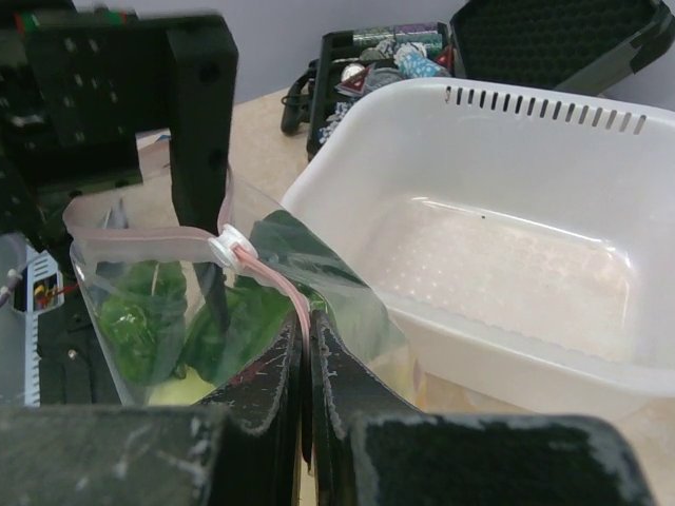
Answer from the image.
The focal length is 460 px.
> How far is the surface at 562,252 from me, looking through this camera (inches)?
~19.9in
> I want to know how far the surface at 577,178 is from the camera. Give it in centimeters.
~47.8cm
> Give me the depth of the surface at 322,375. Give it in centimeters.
~9.3cm
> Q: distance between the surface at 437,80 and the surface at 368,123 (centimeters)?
~8.5cm
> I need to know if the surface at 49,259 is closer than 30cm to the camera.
nope
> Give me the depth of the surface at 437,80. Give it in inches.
~18.9in
